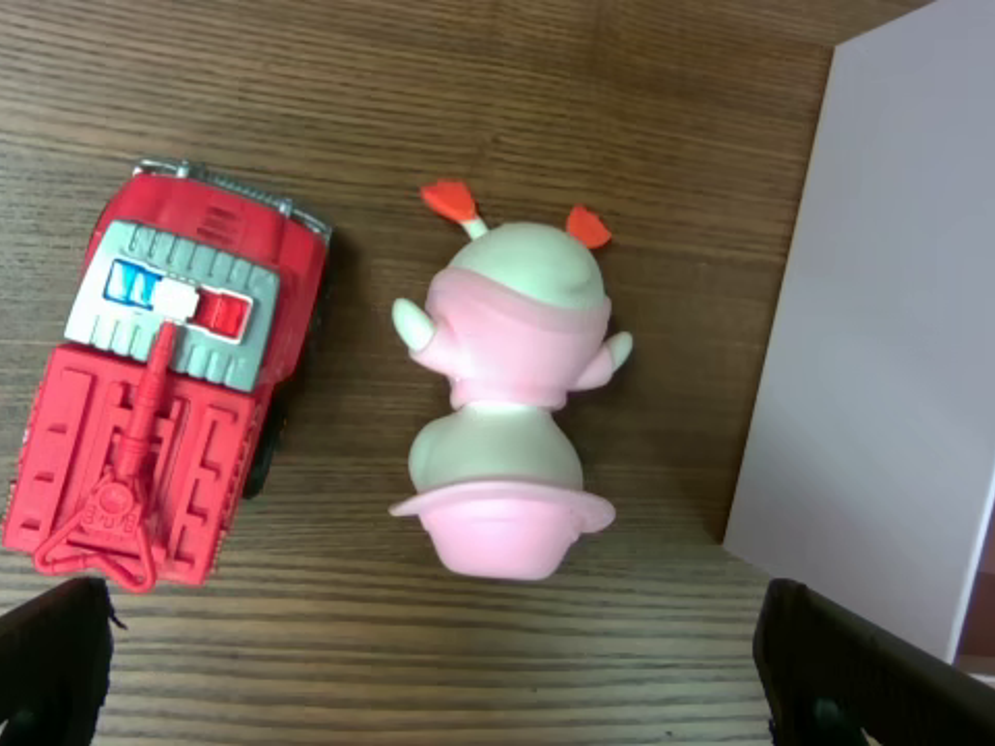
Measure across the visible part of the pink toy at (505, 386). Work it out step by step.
Real span ≈ 9.9 cm
Opposite edges: (485, 574), (523, 224)
Span in pixels = √((523 − 485)² + (574 − 224)²) = 352 px
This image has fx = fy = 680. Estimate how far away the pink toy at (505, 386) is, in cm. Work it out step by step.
Depth = focal length × real span / span in pixels = 680 × 9.9 / 352 = 19.1 cm
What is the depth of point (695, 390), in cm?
24.9
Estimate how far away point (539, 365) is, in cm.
19.1
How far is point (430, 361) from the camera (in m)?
0.194
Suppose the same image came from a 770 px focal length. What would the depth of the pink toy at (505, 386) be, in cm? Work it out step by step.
Depth = focal length × real span / span in pixels = 770 × 9.9 / 352 = 21.7 cm
